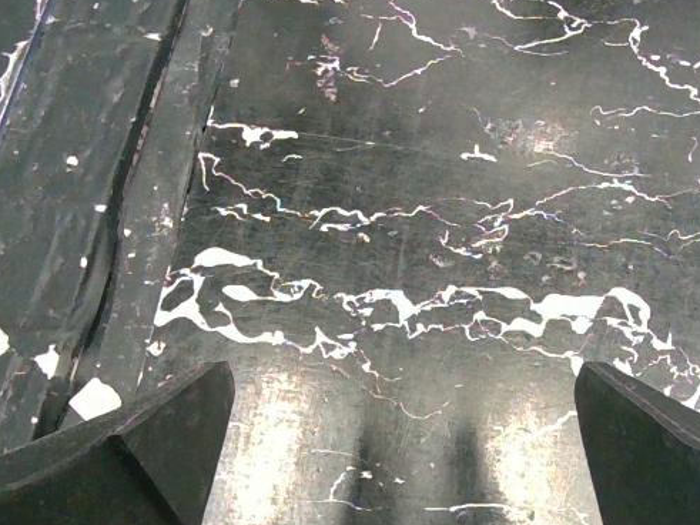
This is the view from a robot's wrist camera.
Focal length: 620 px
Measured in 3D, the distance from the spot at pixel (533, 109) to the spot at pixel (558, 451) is 161 millimetres.
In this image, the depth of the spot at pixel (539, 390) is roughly 254 millimetres.
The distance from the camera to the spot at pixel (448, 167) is 291 millimetres.
